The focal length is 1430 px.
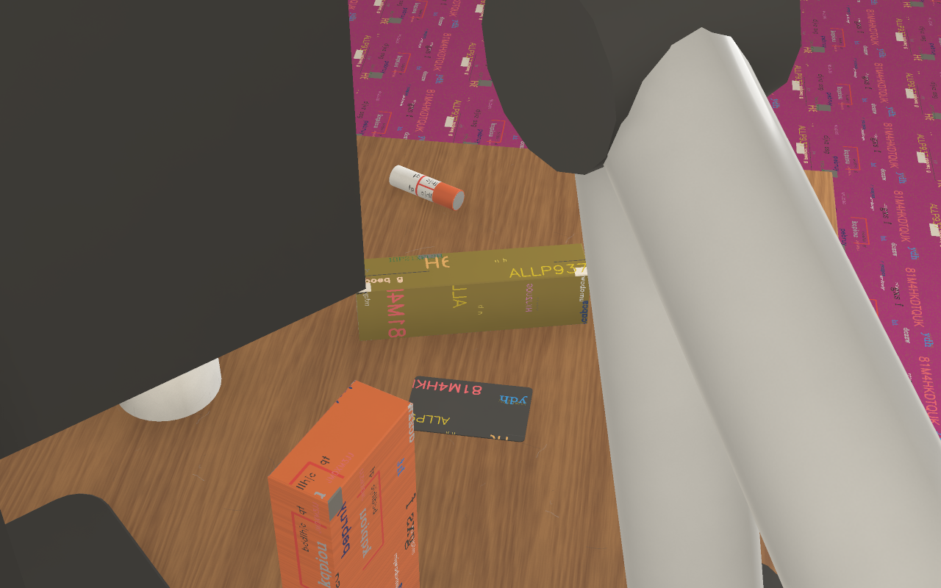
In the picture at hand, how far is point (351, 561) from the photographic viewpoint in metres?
0.763

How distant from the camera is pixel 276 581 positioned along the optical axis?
89.6 cm

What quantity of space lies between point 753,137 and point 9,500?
2.101ft

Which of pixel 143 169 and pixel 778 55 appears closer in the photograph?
pixel 778 55

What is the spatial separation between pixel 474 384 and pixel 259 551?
8.09 inches

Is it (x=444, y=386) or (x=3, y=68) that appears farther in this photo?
(x=444, y=386)

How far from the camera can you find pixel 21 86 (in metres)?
0.659

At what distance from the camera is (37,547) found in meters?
0.904

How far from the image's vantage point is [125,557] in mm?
898

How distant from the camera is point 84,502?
3.060 ft

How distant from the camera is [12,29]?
2.105 ft

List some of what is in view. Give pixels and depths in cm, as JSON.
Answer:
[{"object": "battery", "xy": [426, 187], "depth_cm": 118.8}]

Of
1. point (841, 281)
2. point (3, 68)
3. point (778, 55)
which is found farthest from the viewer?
point (3, 68)

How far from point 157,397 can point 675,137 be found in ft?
1.933

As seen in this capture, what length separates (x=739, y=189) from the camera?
18.62 inches

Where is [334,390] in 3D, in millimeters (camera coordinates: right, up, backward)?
(-98, -69, -1026)

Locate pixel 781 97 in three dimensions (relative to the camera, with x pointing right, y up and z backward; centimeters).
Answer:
(61.5, 38.9, -283.0)

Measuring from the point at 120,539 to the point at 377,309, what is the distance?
253mm
